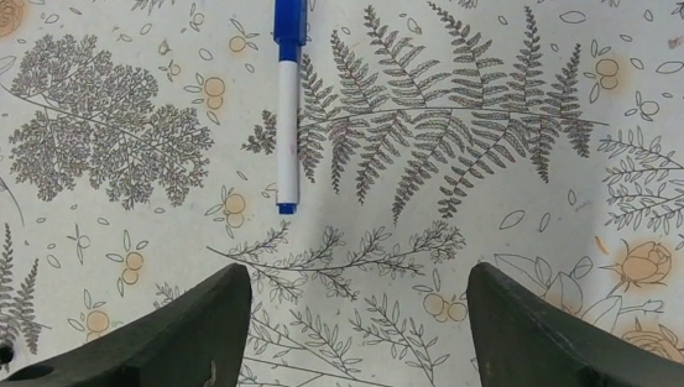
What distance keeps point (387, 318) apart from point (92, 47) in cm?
21.0

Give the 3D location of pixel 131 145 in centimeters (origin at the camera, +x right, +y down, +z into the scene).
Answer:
(-10.7, -2.4, 27.7)

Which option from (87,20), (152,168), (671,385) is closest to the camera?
(671,385)

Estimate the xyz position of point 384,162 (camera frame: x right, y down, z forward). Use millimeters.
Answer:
(19, -14, 244)

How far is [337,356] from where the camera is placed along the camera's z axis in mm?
239

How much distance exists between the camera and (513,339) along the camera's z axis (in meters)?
0.102

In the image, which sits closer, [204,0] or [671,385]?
[671,385]

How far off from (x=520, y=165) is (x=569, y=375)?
165 mm

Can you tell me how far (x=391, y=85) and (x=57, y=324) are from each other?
8.19 inches

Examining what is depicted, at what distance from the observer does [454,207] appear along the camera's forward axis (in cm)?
23.4

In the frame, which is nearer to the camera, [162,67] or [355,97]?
[355,97]

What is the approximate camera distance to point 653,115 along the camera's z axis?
217 millimetres

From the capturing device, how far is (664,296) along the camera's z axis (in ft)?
0.685

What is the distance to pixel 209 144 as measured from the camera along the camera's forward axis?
0.267 m

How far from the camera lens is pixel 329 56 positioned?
25.6cm

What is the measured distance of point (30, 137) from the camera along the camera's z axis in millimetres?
294

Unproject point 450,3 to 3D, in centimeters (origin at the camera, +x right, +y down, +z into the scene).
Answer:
(5.0, -8.7, 24.4)

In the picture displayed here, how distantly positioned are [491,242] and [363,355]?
7.5 cm

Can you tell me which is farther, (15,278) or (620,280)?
(15,278)

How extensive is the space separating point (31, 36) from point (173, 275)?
0.159 metres

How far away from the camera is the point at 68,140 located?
287 mm

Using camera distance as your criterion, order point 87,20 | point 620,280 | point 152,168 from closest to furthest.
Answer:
point 620,280 < point 152,168 < point 87,20

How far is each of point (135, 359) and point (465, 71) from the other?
0.197 m
